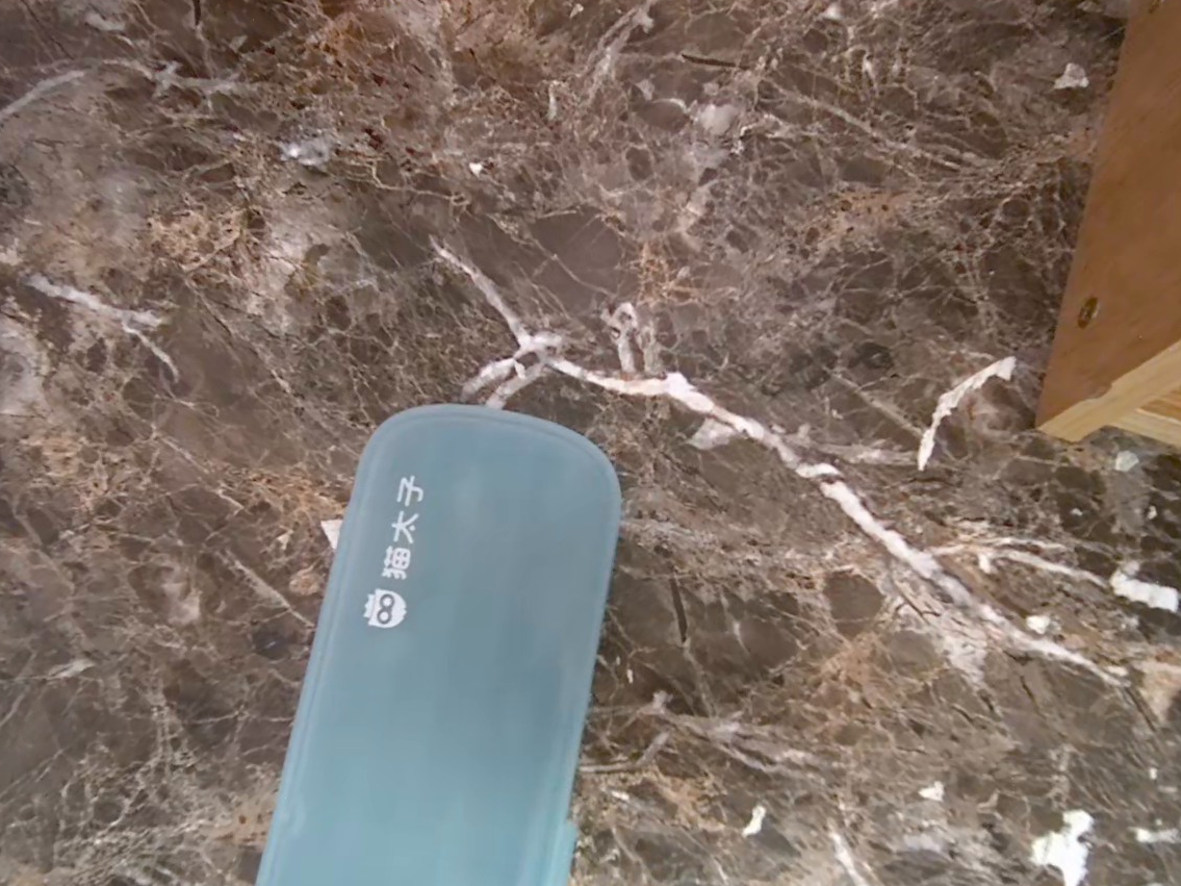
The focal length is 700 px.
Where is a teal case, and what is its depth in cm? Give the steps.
Location: (415, 870)
Edge pixels: (283, 774), (575, 829)
Apparent size = √((575 - 283)² + (829 - 774)²) = 297 px
Physical size ≈ 7.7 cm
Depth = focal length × physical size / apparent size = 700 × 7.7 / 297 = 18.1 cm
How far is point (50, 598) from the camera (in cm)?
20.9
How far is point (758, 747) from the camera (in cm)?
19.2
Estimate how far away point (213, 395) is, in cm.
21.7
